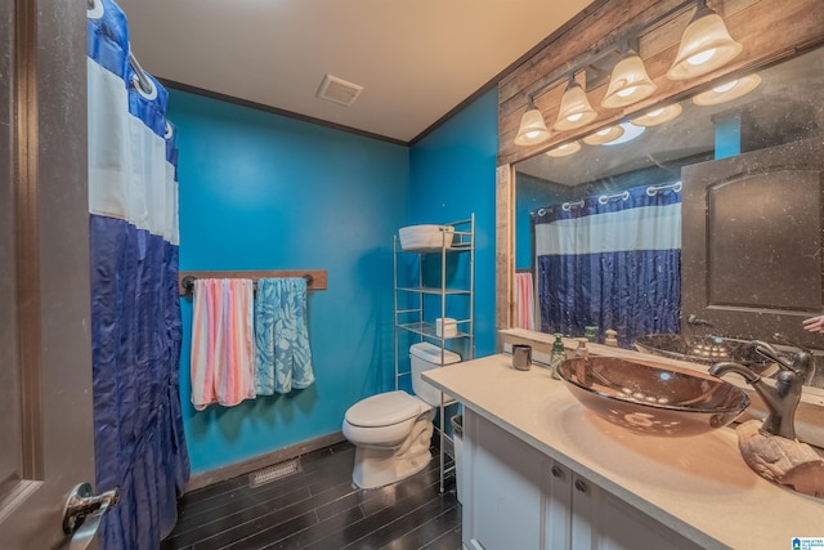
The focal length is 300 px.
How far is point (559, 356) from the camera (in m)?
1.201
